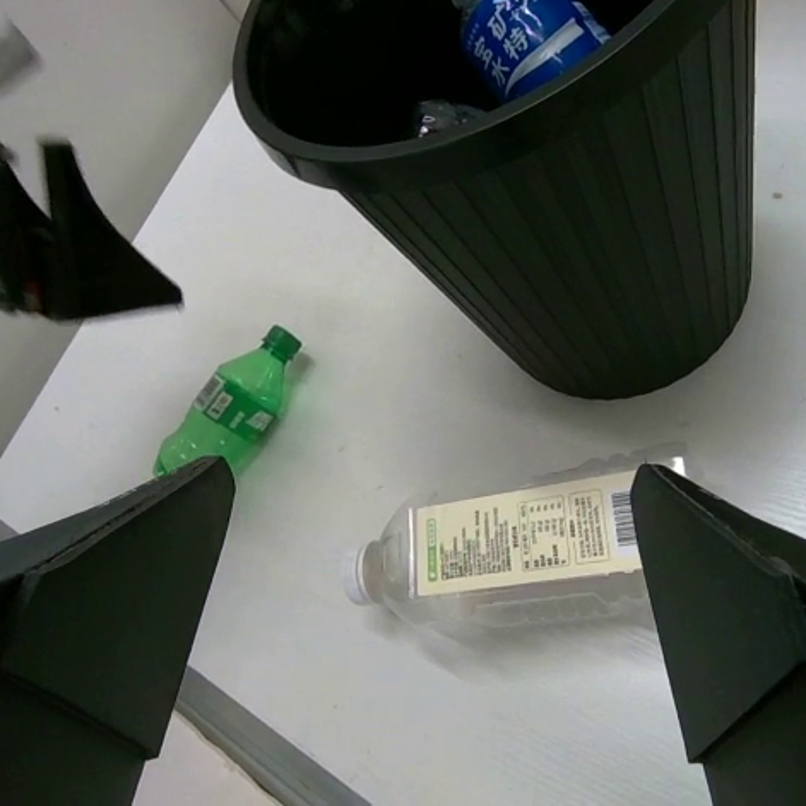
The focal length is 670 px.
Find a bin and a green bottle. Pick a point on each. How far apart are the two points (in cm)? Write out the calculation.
Bin: at (579, 216), depth ~ 27.7 cm
Green bottle: at (231, 416), depth ~ 55.5 cm
Offset in the image plane ~ 25.4 cm
Depth offset = 55.5 - 27.7 = 27.8 cm
Straight-line distance = sqrt(offset in the image plane**2 + depth offset**2) = sqrt(25.4**2 + 27.8**2) = 37.7 cm
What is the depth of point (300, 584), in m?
0.514
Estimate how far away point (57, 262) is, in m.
0.388
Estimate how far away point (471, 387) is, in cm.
52.0
